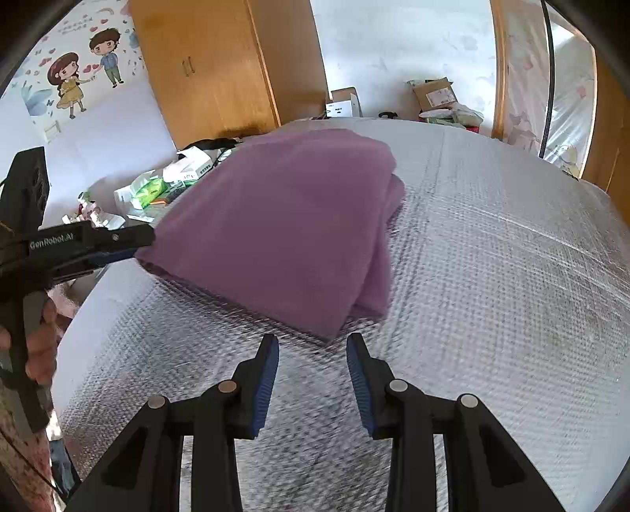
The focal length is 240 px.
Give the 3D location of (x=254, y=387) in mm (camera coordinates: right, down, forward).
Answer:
(-21, 39, 78)

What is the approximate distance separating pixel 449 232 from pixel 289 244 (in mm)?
139

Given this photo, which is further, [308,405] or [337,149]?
[337,149]

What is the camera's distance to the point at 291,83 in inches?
33.20

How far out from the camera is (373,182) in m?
0.167

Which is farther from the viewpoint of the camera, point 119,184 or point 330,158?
point 119,184

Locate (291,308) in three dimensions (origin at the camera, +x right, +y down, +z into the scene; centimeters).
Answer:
(-1.2, 1.8, 13.9)

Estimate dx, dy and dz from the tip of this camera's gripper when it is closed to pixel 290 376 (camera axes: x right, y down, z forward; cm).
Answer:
(-1.4, 2.3, 0.6)

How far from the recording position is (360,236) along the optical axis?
0.149 m

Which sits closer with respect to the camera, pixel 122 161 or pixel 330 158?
pixel 330 158

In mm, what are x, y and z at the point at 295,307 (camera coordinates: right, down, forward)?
(-10, 18, 139)

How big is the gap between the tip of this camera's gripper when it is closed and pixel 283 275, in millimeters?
47

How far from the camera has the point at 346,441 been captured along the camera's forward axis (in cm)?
10.5

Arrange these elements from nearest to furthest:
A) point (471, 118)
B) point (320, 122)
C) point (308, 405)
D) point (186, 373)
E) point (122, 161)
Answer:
point (308, 405) < point (186, 373) < point (320, 122) < point (471, 118) < point (122, 161)

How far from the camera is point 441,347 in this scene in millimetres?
128

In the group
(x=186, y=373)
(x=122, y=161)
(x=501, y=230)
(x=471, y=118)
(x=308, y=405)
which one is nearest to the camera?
(x=308, y=405)

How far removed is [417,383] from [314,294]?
0.080 meters

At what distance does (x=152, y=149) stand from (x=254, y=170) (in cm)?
144.8

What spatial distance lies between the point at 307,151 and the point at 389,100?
4.132 ft

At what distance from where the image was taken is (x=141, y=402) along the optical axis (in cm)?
13.1

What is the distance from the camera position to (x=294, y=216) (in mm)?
171

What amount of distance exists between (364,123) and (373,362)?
0.491m

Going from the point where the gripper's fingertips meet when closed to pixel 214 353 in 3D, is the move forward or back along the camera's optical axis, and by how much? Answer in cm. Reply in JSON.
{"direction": "forward", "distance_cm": 2.3}

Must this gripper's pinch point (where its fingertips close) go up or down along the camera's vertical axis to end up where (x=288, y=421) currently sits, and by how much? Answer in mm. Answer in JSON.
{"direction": "down", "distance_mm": 45}

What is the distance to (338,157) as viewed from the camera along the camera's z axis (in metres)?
0.193

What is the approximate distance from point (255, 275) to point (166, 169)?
83.4 cm

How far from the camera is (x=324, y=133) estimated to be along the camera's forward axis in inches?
9.53
